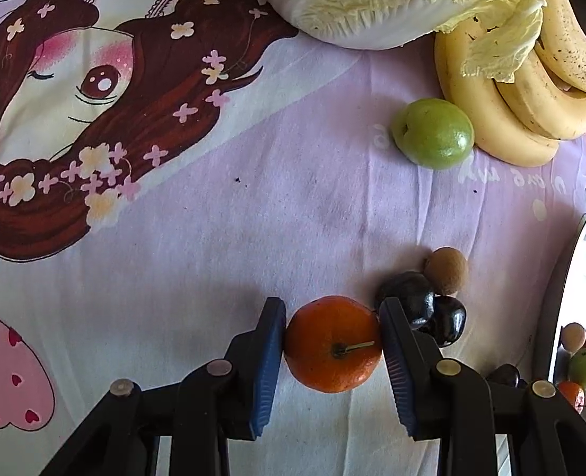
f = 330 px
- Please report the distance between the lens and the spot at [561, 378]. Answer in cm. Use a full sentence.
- Measured from the camera, the spot at [561, 378] is 19.9 cm away.
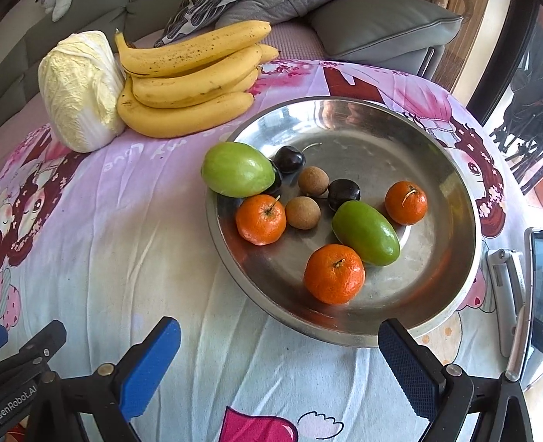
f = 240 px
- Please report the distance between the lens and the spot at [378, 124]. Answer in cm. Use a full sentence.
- Measured from the camera, the spot at [378, 124] is 22.7 cm away.
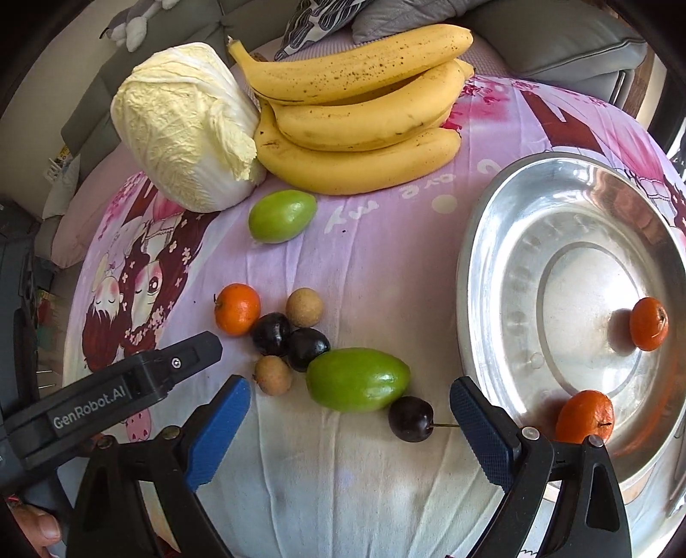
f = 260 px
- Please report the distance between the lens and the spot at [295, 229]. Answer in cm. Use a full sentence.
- Measured from the camera, the spot at [295, 229] is 18.7 cm away.
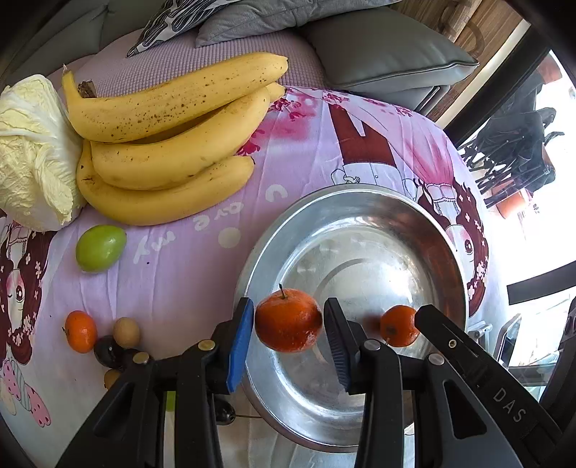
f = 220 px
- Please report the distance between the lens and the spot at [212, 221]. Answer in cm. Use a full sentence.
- Measured from the camera, the spot at [212, 221] is 18.4 cm away.
